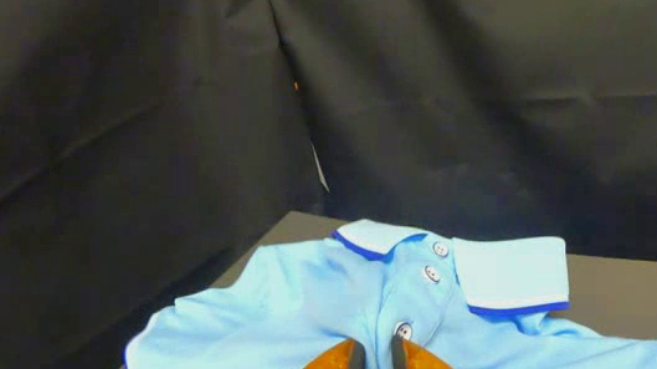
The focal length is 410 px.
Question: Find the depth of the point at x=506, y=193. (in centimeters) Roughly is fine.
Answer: 82

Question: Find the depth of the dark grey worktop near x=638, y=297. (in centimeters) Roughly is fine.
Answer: 20

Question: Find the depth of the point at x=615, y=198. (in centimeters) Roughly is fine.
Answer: 68

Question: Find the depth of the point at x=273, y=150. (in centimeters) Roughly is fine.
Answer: 82

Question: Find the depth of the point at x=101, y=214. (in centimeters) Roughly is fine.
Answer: 63

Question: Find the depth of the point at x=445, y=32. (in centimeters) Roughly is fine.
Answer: 72

